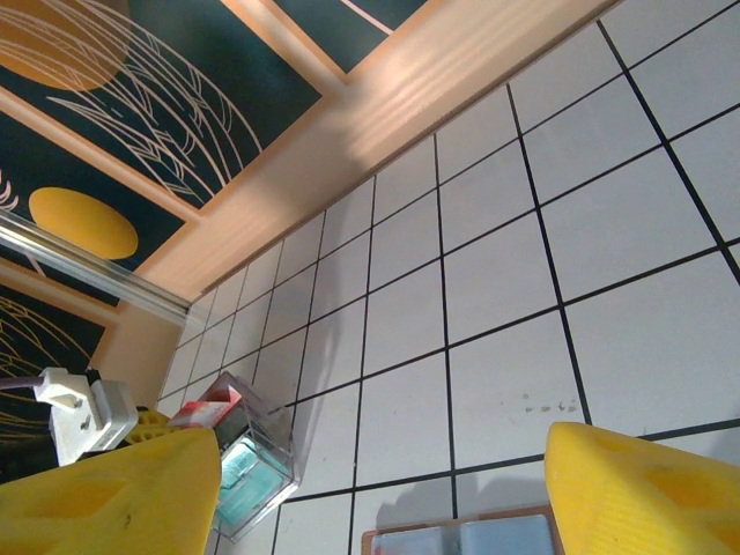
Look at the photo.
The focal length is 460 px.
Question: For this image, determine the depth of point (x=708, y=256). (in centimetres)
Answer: That's 27.0 centimetres.

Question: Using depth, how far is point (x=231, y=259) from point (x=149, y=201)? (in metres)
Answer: Close to 0.169 metres.

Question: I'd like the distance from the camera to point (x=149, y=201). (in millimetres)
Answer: The camera is 744 millimetres from point (x=149, y=201).

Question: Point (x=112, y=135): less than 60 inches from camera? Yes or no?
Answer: Yes

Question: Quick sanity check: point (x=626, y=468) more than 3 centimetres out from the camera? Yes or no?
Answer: Yes

